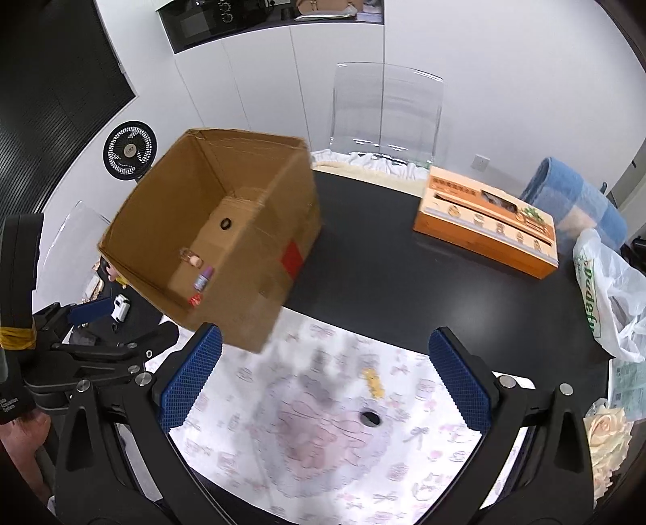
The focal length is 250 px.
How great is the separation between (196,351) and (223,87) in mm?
1630

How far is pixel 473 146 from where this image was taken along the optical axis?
101.4cm

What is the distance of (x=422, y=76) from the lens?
713 mm

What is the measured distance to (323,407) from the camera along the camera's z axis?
0.36m

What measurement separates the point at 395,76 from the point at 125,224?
1127 millimetres

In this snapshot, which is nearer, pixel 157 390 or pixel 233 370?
pixel 157 390

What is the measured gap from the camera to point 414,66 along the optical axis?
2.594ft

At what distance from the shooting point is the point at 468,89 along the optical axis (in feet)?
2.52

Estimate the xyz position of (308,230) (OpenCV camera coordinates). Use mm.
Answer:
(-29, -46, 441)

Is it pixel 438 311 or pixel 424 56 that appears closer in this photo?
pixel 438 311

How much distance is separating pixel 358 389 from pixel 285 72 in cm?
135.8

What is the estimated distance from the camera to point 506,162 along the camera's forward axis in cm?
98.4

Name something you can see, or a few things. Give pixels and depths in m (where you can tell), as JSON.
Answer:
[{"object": "orange box", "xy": [487, 232], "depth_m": 0.403}, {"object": "white plastic bag", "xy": [606, 291]}]

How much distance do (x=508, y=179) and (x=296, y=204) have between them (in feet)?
4.35

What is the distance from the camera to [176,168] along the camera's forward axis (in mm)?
411

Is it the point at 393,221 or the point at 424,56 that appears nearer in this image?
the point at 393,221

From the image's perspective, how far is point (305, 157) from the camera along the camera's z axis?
339mm

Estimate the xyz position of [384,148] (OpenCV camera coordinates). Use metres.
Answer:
(0.262, -0.471, 0.992)
